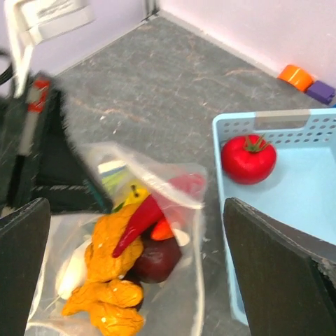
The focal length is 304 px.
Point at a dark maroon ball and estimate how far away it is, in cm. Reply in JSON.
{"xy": [158, 258], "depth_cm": 31.4}
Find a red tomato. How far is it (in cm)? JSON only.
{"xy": [249, 158], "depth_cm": 44.4}
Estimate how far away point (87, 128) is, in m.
0.602
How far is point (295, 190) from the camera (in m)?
0.474
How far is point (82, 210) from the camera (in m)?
0.253
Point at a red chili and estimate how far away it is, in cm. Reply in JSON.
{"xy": [142, 219], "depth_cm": 29.5}
